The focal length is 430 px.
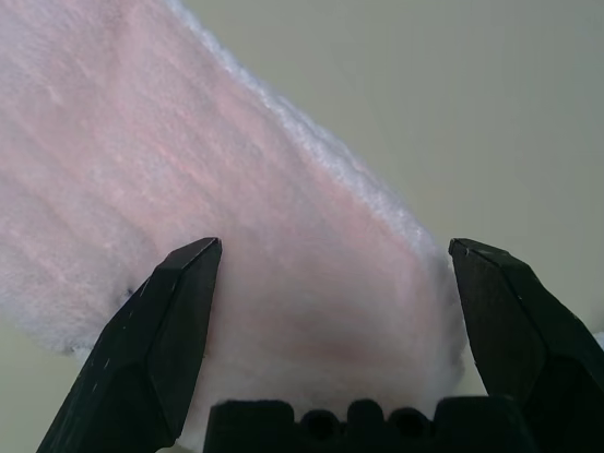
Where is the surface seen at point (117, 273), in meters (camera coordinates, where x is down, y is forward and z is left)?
(0.014, 0.129, 0.056)

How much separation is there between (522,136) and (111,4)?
0.196 meters

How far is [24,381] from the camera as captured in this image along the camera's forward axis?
0.369 ft

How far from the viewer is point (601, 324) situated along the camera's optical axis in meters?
0.199

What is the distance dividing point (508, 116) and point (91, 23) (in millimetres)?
194

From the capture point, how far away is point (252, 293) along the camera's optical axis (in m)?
0.142

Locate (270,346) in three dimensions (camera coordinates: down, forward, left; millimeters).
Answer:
(38, 136, 10)

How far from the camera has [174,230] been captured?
139 millimetres

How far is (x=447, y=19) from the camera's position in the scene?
225 mm

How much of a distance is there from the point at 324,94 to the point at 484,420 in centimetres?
14.6

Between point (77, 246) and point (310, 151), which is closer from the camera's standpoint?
point (77, 246)

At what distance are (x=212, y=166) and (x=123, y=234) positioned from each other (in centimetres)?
3.9

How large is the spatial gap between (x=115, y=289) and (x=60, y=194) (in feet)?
0.108

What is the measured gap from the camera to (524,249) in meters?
0.195

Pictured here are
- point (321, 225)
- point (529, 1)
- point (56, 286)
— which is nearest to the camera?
point (56, 286)

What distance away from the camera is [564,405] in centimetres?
7.7

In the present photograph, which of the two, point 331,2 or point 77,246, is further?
point 331,2

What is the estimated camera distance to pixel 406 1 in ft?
0.717

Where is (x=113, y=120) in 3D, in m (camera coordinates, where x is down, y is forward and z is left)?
(-0.035, 0.139, 0.062)

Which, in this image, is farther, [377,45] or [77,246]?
[377,45]

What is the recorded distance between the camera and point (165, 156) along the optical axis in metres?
0.146

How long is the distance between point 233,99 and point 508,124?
0.140 m

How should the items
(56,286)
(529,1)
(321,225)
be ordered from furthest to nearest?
(529,1), (321,225), (56,286)
